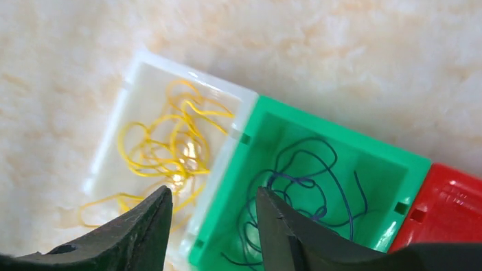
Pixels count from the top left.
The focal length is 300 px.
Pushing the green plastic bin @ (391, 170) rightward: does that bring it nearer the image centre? No.
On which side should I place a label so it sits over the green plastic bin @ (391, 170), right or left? Right.
